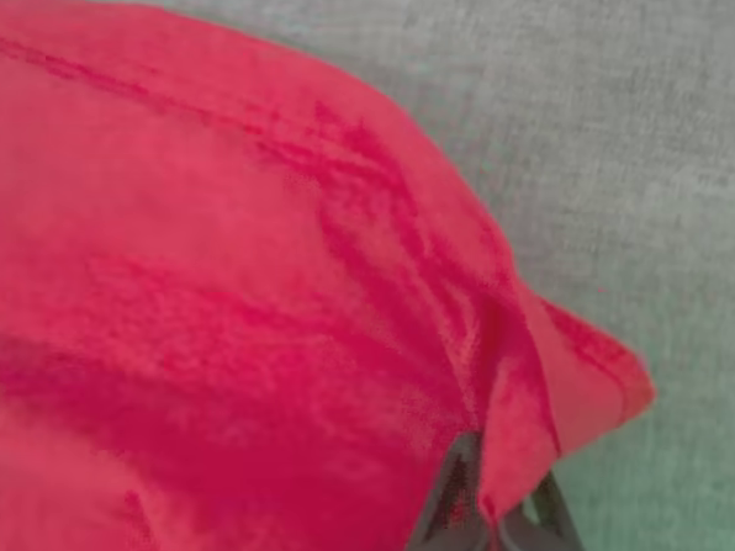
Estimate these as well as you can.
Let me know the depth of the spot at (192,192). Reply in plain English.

The z-distance from the camera to the spot at (192,192) is 152 millimeters.

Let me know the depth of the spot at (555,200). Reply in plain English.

The z-distance from the camera to the spot at (555,200) is 142 millimeters.

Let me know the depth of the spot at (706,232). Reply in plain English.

The z-distance from the camera to the spot at (706,232) is 129 millimeters.

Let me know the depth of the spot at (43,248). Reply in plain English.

The z-distance from the camera to the spot at (43,248) is 152 millimeters.

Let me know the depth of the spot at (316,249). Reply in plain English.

The z-distance from the camera to the spot at (316,249) is 138 millimeters.

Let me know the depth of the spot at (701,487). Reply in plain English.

The z-distance from the camera to the spot at (701,487) is 114 millimeters.

